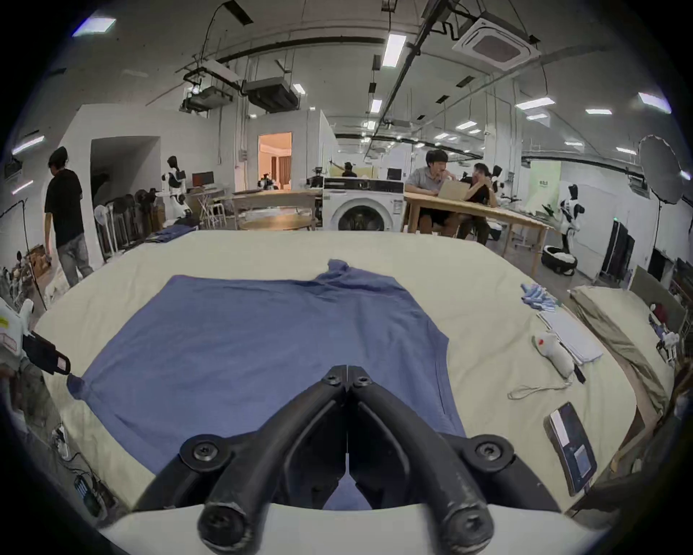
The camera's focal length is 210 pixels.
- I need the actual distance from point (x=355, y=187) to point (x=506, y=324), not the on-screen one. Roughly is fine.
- approximately 126 cm
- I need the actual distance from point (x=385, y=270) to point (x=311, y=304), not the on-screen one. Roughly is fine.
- approximately 28 cm
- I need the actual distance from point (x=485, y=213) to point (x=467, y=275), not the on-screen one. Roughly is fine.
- approximately 119 cm
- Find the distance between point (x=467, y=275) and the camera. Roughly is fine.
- approximately 60 cm
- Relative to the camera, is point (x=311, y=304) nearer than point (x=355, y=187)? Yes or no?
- yes
